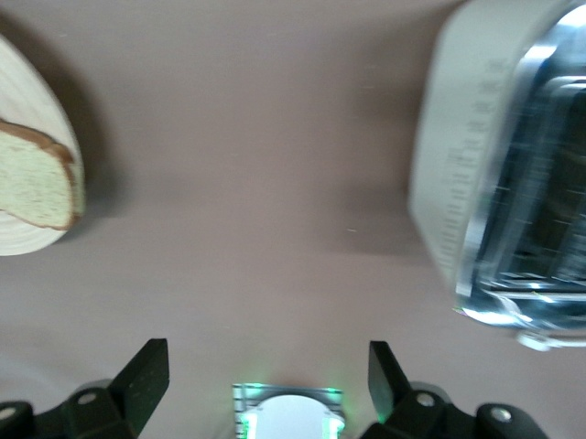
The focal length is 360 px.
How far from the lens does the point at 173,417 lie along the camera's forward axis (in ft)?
2.24

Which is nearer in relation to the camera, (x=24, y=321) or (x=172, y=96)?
(x=172, y=96)

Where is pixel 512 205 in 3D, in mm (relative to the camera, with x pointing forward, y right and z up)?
(238, 147, 11)

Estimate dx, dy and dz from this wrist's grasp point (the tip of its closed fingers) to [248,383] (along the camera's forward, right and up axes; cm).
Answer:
(45.9, -7.2, -22.8)

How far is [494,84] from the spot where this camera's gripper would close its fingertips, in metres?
0.20

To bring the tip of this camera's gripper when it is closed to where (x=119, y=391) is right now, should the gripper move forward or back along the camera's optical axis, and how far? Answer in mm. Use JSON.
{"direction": "back", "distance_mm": 51}

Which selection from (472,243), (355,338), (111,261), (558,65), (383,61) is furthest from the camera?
(355,338)

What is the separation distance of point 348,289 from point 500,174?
0.32 metres

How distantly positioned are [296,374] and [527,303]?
0.42 m

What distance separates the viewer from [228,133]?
40.6 centimetres

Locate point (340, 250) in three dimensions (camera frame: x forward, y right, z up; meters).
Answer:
(0.479, 0.060, -0.039)

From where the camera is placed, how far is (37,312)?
55.5cm

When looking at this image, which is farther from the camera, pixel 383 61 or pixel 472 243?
pixel 383 61

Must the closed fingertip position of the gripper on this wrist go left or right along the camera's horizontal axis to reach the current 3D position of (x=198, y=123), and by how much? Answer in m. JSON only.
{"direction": "left", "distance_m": 0.100}

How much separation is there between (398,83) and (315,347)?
0.41 m

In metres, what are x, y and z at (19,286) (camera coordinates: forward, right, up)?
(0.531, -0.417, -0.100)

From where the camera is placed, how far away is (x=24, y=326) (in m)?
0.57

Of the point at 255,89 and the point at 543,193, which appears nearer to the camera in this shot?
the point at 543,193

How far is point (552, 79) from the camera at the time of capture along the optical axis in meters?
0.20

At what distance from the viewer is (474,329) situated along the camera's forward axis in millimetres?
542

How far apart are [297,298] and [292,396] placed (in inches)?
8.98

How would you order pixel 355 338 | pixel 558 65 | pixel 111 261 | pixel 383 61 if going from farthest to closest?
pixel 355 338 → pixel 111 261 → pixel 383 61 → pixel 558 65

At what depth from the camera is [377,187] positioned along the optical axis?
43.3 cm

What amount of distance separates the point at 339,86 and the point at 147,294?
400mm

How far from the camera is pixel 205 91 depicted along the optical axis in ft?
1.26

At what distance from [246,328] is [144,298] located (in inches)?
6.39

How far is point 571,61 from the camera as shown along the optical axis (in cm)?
19.2
